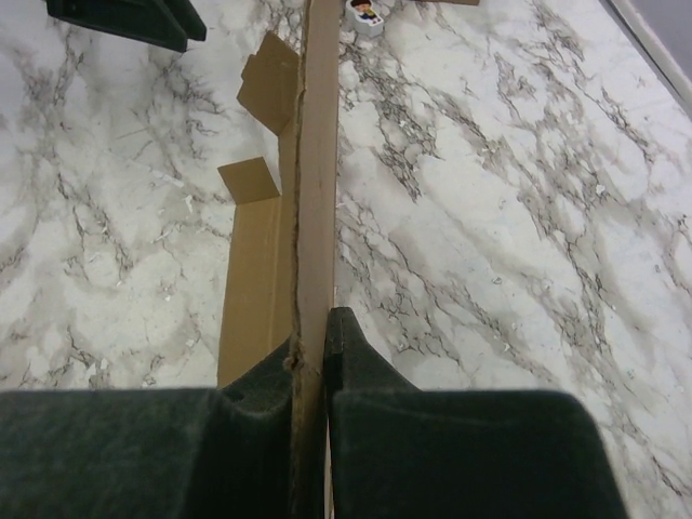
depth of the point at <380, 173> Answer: Roughly 410mm.
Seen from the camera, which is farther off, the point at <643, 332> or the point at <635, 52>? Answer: The point at <635, 52>.
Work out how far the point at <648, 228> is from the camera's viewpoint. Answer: Roughly 401mm.
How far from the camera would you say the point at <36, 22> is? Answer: Roughly 463mm.
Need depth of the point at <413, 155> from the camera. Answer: Roughly 420mm.
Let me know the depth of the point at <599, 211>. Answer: Roughly 406mm.
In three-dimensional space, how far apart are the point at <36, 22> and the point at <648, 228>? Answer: Roughly 674mm.
